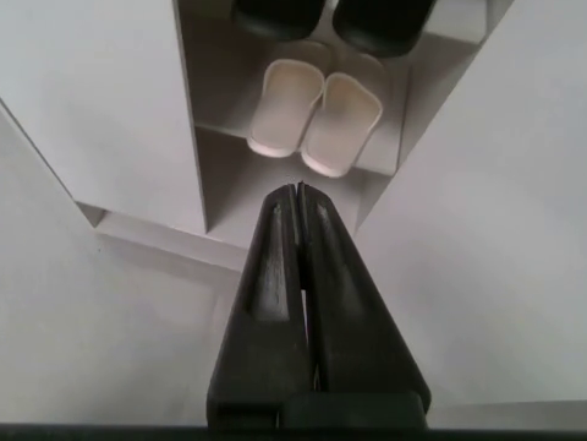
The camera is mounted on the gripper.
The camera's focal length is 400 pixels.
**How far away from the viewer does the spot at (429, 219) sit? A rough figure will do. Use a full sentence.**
From the viewpoint of this photo, the spot at (429, 219) is 0.49 m away.

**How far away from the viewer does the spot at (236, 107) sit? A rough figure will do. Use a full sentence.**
From the viewpoint of this photo, the spot at (236, 107) is 0.61 m away.

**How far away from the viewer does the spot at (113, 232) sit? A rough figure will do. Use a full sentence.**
From the viewpoint of this photo, the spot at (113, 232) is 0.88 m away.

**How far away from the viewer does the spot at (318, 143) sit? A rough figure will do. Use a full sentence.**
From the viewpoint of this photo, the spot at (318, 143) is 0.59 m away.

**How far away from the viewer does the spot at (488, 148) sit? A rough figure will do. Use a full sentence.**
From the viewpoint of this photo, the spot at (488, 148) is 0.38 m away.

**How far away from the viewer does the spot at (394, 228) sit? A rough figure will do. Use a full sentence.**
From the viewpoint of this photo, the spot at (394, 228) is 0.56 m away.

